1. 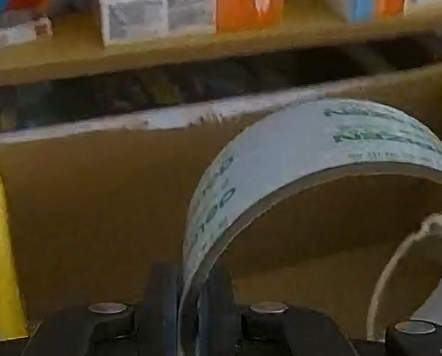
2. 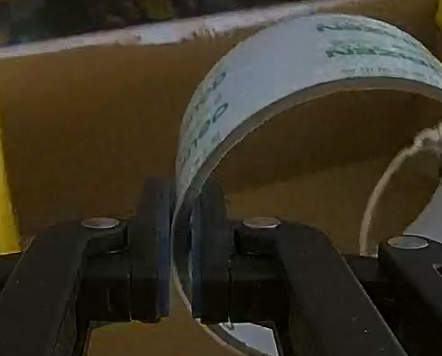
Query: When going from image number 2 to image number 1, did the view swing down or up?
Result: up
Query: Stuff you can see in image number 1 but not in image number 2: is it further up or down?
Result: up
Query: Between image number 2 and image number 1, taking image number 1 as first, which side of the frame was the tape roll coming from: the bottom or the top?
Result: the bottom
